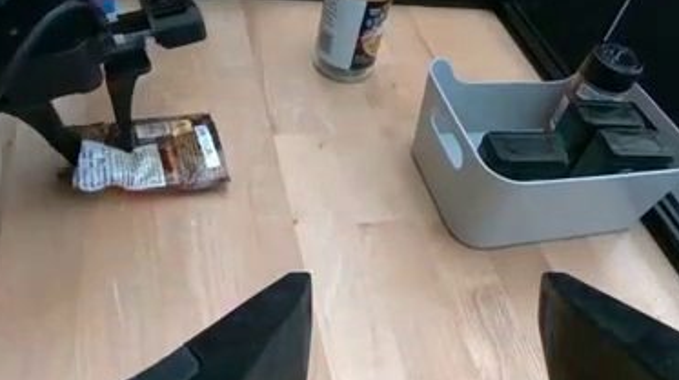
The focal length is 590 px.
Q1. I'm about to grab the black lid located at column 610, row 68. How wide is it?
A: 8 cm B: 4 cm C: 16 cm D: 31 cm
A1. B

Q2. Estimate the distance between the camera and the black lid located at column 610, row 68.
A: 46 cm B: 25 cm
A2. A

